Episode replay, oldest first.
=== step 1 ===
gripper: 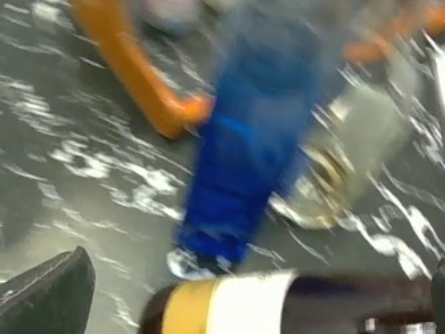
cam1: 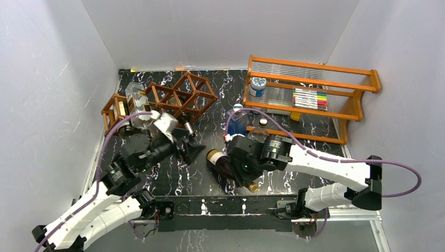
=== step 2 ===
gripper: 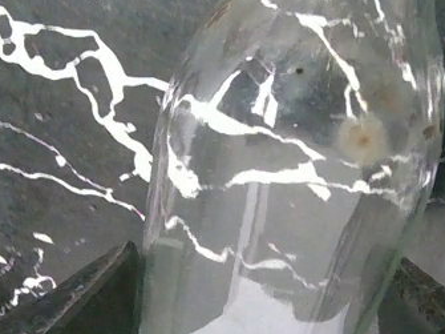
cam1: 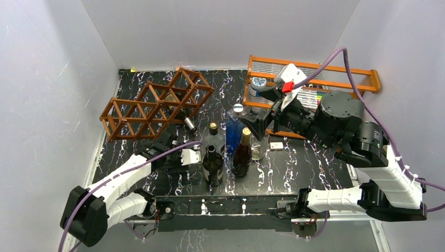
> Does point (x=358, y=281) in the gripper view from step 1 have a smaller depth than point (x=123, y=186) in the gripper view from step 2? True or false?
False
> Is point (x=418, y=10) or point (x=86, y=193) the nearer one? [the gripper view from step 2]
point (x=418, y=10)
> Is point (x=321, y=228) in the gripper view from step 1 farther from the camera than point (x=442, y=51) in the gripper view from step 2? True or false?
True
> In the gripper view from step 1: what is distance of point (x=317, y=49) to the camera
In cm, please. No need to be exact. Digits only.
28
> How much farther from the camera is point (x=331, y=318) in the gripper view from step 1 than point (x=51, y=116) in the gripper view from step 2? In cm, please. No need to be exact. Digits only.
12
